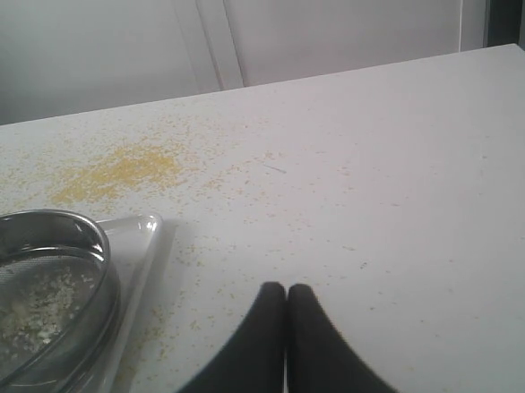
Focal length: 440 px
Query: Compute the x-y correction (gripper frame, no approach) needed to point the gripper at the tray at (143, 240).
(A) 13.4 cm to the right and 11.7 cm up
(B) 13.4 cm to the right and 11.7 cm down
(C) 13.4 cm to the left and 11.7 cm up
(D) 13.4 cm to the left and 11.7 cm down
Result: D
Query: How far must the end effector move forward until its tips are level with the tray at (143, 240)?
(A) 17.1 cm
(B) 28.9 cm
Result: B
